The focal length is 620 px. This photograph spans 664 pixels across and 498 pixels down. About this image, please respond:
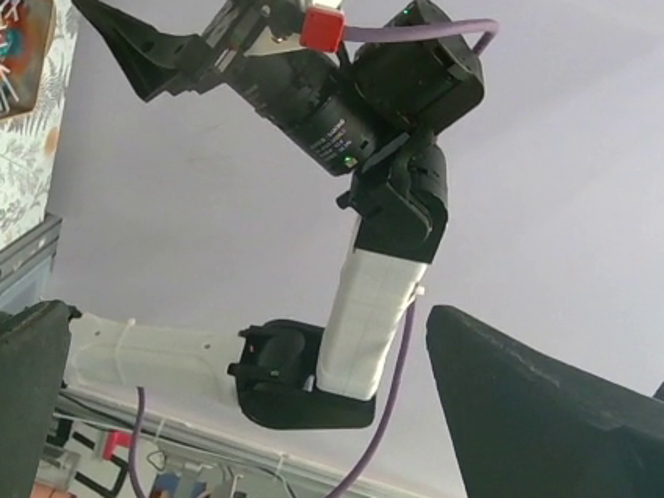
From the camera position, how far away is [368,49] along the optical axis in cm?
37.6

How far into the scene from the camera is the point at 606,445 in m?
0.080

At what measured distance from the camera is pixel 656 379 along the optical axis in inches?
39.16

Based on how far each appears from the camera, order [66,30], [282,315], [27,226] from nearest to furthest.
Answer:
[66,30] → [27,226] → [282,315]

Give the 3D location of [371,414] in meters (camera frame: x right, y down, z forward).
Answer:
(0.034, 0.149, 0.565)

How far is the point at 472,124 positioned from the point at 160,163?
0.434 meters

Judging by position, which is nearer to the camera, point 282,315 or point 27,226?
point 27,226

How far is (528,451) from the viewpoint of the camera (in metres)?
0.101

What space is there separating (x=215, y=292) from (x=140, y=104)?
11.85 inches

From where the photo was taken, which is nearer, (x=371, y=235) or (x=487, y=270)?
(x=371, y=235)

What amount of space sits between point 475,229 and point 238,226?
0.338 m

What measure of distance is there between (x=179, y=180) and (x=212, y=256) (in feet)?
0.407

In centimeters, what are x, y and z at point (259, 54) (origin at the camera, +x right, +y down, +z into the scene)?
(-4.2, -11.1, 34.6)

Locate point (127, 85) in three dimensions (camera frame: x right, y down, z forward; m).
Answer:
(-0.282, -0.226, 0.817)

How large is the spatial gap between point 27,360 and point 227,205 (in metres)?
0.779

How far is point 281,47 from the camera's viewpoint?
1.114 ft

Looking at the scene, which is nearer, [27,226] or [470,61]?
[470,61]

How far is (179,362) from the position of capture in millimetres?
601

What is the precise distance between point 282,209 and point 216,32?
535 mm

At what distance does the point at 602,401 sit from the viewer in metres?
0.092

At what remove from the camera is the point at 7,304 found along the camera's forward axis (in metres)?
0.785

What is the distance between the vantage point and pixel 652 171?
878 millimetres

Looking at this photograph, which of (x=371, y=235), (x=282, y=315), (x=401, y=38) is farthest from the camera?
(x=282, y=315)
